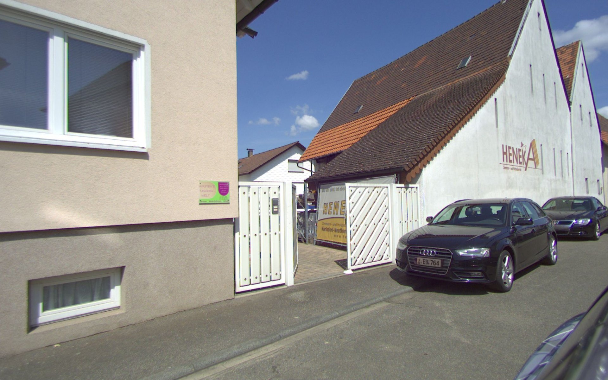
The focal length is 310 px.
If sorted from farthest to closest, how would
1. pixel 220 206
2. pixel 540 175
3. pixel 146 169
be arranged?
pixel 540 175 → pixel 220 206 → pixel 146 169

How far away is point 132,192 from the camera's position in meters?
3.97

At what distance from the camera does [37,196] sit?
11.0 ft

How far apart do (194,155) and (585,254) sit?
9.04 metres

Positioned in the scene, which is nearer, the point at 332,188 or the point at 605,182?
the point at 332,188

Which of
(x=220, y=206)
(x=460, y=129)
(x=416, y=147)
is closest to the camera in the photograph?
(x=220, y=206)

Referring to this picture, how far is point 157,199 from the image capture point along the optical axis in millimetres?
4166

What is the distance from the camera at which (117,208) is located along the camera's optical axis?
152 inches

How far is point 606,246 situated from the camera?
8535mm

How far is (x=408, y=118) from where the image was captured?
38.2 ft

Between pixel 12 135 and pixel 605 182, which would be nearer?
pixel 12 135

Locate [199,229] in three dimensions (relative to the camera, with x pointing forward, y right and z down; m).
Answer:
(4.57, -1.46, 0.61)

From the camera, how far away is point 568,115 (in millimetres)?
16292

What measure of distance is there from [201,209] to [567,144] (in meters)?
19.1

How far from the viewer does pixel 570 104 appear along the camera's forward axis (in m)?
16.6

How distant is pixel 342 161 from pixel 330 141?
9052 millimetres

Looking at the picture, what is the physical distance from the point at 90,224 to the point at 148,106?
1.58m

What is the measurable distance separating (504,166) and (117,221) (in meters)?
11.6

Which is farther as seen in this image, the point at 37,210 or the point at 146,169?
the point at 146,169

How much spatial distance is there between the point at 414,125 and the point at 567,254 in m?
5.14

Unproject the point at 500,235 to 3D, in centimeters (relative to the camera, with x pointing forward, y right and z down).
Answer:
(499, 319, 75)

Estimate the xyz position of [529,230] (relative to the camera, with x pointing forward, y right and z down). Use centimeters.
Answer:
(578, 423, 77)

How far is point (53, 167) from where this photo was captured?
347 cm
